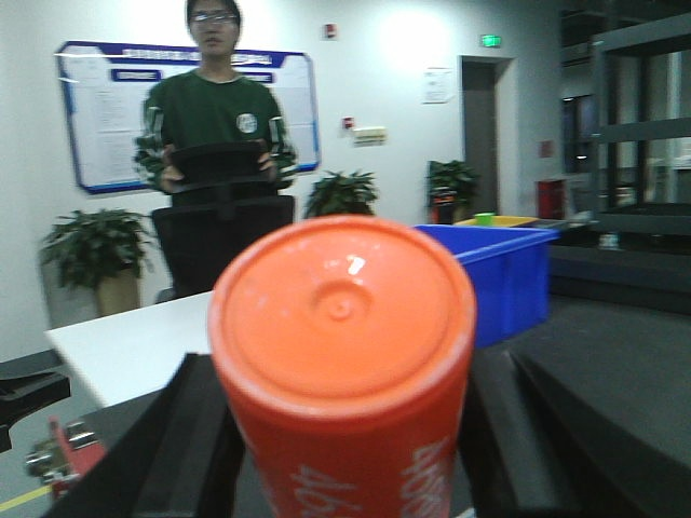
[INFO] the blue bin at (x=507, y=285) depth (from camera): 91 cm.
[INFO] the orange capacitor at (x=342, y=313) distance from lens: 9 cm.
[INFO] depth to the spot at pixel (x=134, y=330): 121 cm.
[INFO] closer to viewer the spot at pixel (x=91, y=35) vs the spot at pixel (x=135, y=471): The spot at pixel (x=135, y=471).
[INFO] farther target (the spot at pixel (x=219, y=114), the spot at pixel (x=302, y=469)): The spot at pixel (x=219, y=114).
